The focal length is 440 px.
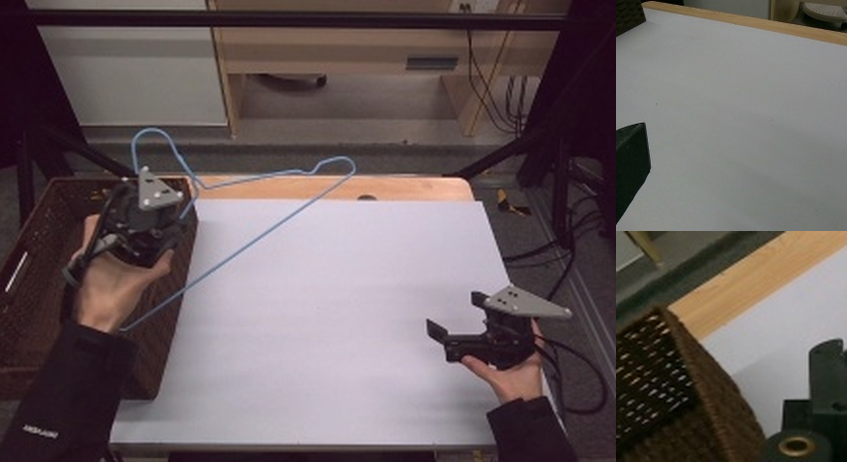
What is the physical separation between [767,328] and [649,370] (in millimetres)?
126

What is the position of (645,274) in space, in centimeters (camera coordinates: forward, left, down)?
(159.9, 29.1, -25.3)

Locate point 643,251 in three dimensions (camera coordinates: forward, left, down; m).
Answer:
(1.541, 0.287, -0.318)

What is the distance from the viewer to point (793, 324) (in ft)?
1.406

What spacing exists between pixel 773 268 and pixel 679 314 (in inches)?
4.92

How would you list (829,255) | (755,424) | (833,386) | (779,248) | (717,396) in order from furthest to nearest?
(779,248) > (829,255) > (755,424) > (717,396) > (833,386)

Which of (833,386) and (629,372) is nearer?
(833,386)

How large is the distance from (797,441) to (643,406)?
1.144 ft

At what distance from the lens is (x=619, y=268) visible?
5.079 ft

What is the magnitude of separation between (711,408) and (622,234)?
1.311 metres

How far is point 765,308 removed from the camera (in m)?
0.456

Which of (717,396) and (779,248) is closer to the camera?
(717,396)

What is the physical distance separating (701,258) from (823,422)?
148.9cm

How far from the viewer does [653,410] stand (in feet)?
1.361

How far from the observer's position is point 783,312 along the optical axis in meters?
0.443

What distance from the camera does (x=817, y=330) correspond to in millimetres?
413

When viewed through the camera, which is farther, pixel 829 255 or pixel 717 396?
pixel 829 255

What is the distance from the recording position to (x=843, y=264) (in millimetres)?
442

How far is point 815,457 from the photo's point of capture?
0.068 meters

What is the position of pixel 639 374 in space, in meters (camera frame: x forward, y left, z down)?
(0.380, 0.074, 0.023)

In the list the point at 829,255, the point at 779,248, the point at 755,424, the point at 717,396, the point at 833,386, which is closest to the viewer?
the point at 833,386

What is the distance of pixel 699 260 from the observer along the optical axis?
1.527 metres

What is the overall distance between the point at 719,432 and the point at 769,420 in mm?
140
